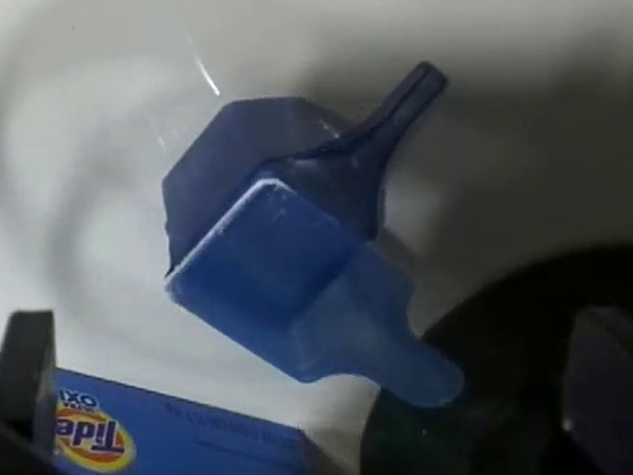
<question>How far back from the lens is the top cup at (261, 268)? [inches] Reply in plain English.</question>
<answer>In camera coordinates, the top cup at (261, 268) has a depth of 14.0 inches.</answer>
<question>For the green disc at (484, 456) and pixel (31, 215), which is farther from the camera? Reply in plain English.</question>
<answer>Of the green disc at (484, 456) and pixel (31, 215), the more remote from the camera is the green disc at (484, 456).</answer>
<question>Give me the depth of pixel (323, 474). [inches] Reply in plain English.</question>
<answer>Pixel (323, 474) appears at a camera distance of 22.3 inches.</answer>
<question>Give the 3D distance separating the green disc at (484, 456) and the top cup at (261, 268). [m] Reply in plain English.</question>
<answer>Measured point to point, the green disc at (484, 456) and the top cup at (261, 268) are 0.285 metres apart.</answer>
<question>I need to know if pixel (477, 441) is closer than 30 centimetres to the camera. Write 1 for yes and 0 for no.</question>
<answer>0</answer>
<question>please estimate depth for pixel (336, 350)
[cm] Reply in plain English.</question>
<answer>Along the camera's viewing axis, pixel (336, 350) is 36.6 centimetres out.</answer>
